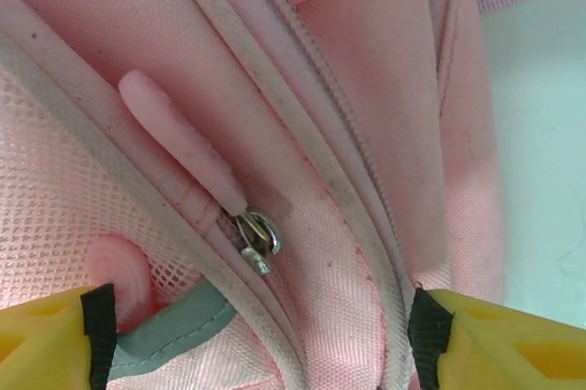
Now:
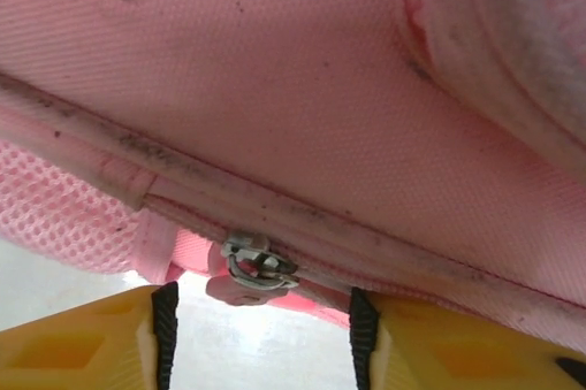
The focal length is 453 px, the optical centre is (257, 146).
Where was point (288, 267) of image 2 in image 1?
on the gripper
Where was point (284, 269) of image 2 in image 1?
on the gripper
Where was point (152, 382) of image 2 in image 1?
on the gripper
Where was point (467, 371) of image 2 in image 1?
on the gripper
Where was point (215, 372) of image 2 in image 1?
out of view
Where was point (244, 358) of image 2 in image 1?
out of view
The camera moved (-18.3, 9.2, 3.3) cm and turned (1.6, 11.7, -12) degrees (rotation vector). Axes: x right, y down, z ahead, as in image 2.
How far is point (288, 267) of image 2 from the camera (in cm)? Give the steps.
Same point in image 1: it moves with the camera, so can't triangulate
Depth ≈ 7.7 cm
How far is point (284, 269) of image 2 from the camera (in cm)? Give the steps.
Same point in image 1: it moves with the camera, so can't triangulate
Depth ≈ 7.8 cm
